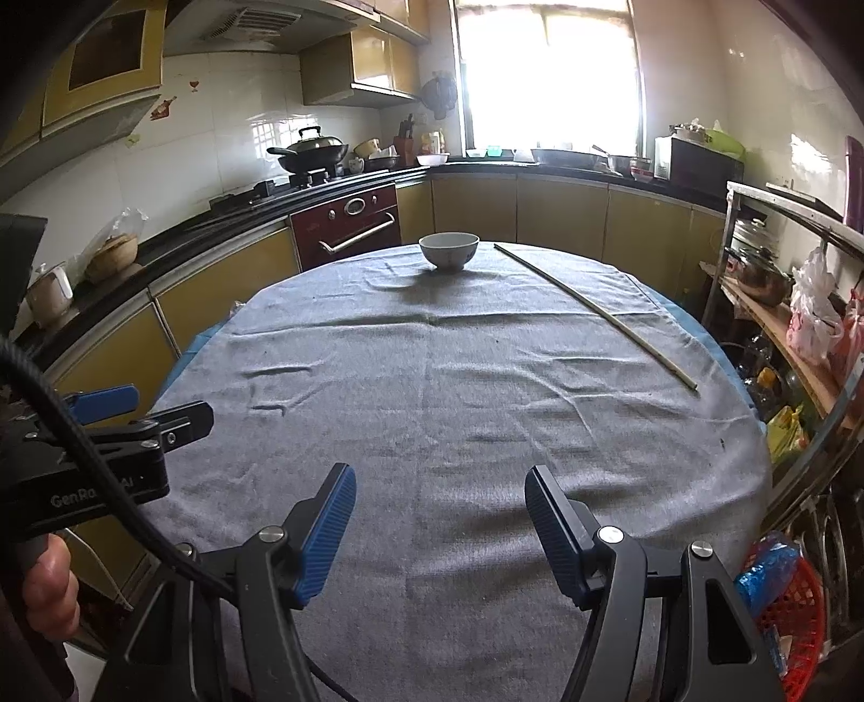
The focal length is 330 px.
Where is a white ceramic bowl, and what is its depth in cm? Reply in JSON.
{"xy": [448, 249], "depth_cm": 56.5}
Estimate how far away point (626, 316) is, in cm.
43.9
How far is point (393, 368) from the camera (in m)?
0.380
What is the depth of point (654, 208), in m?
1.102
